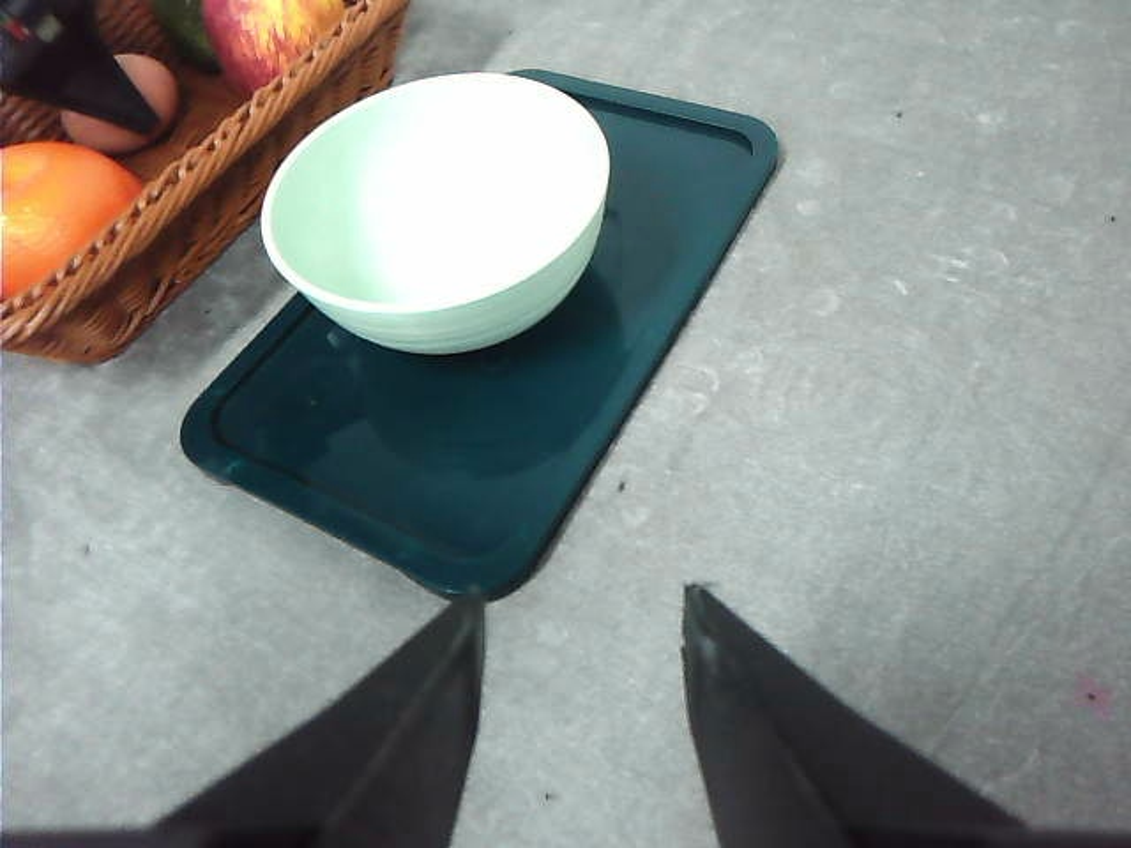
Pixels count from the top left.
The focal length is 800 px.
the bowl measured width - 0.129 metres
Euclidean distance the bowl near (433, 216) to the green avocado near (189, 30) - 0.190 metres
the basket depth from viewpoint - 0.331 metres
